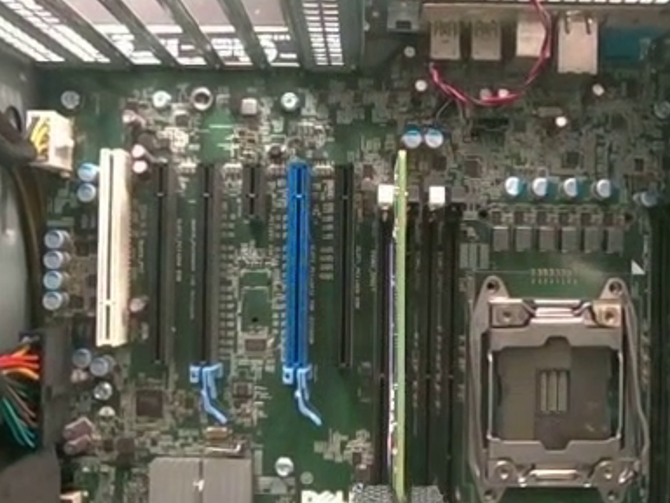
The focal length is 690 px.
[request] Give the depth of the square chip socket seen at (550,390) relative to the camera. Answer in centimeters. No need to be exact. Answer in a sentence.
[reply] Along the camera's viewing axis, the square chip socket seen at (550,390) is 31 centimeters out.
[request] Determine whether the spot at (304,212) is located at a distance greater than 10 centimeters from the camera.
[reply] yes
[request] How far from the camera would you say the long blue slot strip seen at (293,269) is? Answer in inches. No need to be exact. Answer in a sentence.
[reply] Seen from the camera, the long blue slot strip seen at (293,269) lies at a depth of 12 inches.
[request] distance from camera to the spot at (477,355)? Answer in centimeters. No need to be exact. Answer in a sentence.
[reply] In this image, the depth of the spot at (477,355) is roughly 31 centimeters.
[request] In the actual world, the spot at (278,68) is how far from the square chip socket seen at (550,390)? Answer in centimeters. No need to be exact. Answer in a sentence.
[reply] The estimated distance from the square chip socket seen at (550,390) to the spot at (278,68) is 19 centimeters.
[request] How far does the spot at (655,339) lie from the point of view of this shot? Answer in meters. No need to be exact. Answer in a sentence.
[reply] Looking through the camera, the spot at (655,339) is about 0.31 meters away.
